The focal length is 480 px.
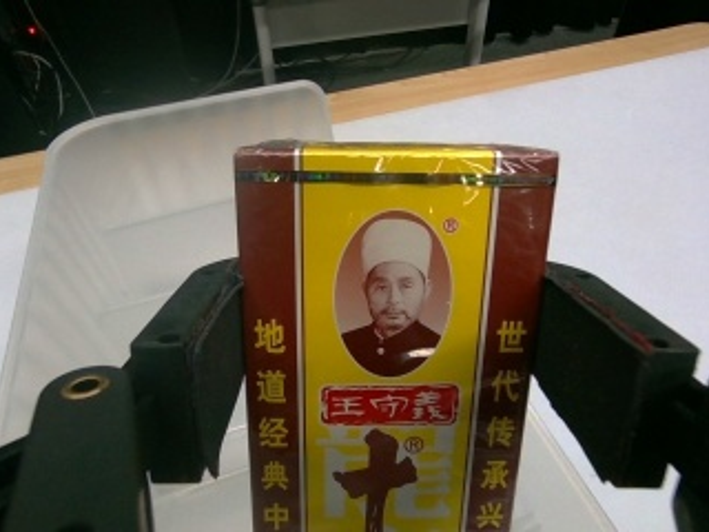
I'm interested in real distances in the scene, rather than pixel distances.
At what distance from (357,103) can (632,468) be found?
39.1 centimetres

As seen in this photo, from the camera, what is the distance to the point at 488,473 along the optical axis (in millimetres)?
94

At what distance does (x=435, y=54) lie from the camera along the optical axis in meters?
1.707

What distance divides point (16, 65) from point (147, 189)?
140.4cm

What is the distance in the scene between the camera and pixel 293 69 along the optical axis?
1665mm

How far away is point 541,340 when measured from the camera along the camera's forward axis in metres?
0.088

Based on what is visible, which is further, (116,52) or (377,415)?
(116,52)

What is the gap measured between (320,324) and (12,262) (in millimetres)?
274

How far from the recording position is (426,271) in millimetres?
83

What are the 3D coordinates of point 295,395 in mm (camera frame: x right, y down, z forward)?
(-11, 24, 90)

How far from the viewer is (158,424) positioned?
67mm

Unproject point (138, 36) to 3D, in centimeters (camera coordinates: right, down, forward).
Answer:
(-57.1, -60.6, 123.9)

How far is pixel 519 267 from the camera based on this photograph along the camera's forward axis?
8.4 centimetres

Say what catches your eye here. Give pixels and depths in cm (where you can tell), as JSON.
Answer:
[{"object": "clear plastic tray", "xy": [138, 189]}, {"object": "red-and-yellow box", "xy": [393, 333], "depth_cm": 8.7}]

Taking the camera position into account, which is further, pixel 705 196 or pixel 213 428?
pixel 705 196

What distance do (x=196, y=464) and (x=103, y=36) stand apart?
4.947 ft

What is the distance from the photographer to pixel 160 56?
126.1 centimetres
